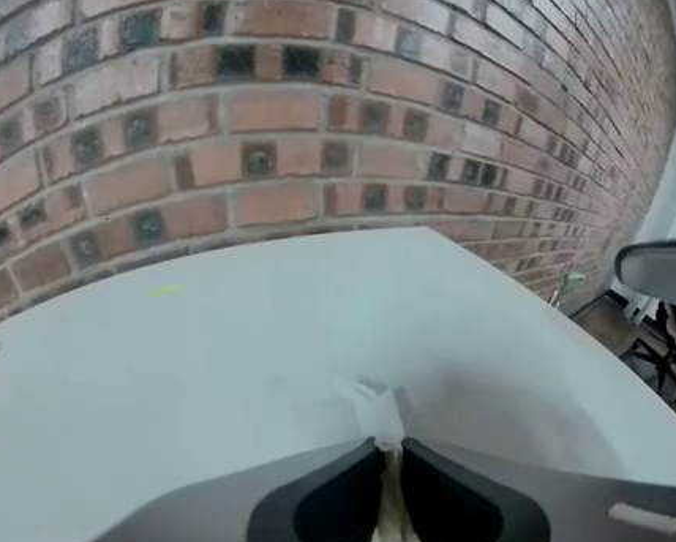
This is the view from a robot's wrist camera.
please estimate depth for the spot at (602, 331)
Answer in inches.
Somewhere near 45.8in.

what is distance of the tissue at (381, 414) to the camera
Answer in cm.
Its depth is about 12.4cm.

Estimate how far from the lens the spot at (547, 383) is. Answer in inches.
It's 4.9in away.

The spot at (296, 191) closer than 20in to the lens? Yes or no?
yes

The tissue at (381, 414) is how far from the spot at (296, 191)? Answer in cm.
I get 30.2cm.

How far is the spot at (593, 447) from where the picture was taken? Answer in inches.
I'd say 2.8in.

